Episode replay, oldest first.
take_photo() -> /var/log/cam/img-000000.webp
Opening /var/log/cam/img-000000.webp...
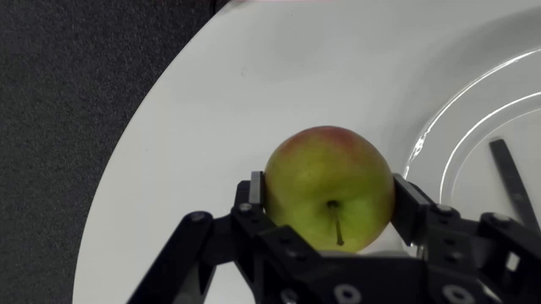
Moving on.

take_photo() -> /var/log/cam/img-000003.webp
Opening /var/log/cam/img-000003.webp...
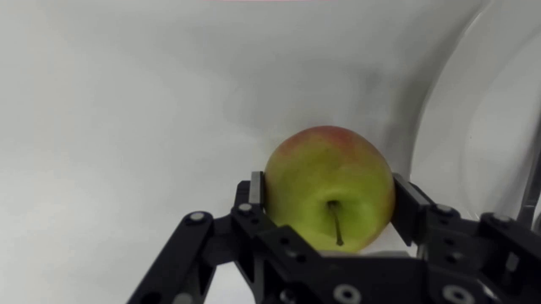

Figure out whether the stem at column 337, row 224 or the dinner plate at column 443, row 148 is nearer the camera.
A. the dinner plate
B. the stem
B. the stem
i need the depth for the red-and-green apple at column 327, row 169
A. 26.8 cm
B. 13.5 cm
B. 13.5 cm
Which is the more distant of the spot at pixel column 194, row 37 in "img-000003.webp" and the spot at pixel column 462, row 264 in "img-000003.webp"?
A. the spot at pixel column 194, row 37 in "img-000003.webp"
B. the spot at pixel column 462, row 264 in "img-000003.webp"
A. the spot at pixel column 194, row 37 in "img-000003.webp"
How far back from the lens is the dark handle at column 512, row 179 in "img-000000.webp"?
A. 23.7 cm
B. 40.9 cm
A. 23.7 cm
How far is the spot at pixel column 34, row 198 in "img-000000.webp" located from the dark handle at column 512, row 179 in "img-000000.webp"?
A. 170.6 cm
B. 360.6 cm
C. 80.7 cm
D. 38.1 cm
A. 170.6 cm
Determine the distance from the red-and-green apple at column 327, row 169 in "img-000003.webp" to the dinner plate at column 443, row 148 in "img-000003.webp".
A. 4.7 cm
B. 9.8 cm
B. 9.8 cm
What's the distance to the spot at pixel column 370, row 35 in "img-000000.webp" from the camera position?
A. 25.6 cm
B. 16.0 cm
A. 25.6 cm
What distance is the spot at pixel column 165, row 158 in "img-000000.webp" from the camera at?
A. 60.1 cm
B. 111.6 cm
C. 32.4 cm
C. 32.4 cm
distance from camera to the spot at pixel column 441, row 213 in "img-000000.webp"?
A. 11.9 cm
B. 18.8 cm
A. 11.9 cm
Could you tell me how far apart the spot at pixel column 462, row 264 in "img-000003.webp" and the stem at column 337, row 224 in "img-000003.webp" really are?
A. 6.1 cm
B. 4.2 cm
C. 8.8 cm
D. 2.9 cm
A. 6.1 cm
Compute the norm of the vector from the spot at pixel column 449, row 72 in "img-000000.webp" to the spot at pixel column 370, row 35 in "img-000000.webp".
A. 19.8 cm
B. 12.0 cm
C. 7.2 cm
C. 7.2 cm
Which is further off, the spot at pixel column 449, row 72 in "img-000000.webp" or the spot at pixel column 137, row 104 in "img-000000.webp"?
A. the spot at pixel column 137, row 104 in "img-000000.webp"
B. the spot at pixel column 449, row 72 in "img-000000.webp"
A. the spot at pixel column 137, row 104 in "img-000000.webp"
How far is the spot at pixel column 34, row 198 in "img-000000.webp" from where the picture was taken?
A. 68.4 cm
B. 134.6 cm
B. 134.6 cm
